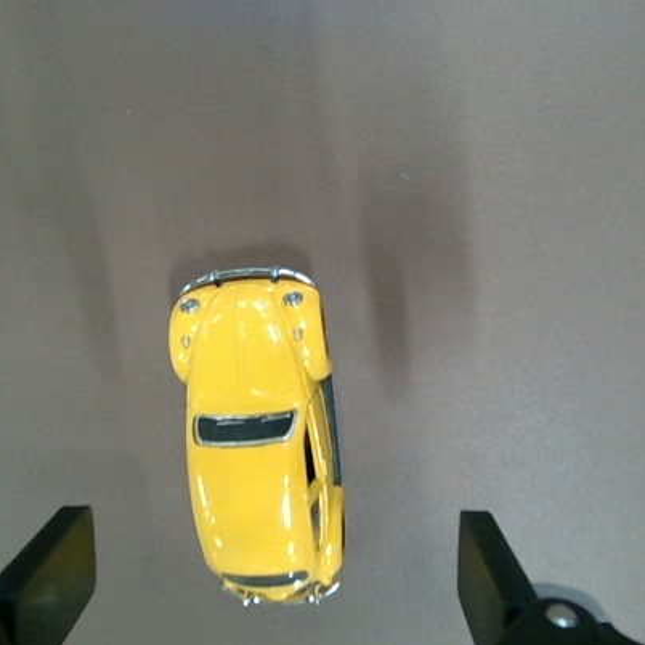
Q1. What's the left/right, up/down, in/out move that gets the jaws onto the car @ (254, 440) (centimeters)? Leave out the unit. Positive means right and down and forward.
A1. (-0.8, -1.8, +1.3)

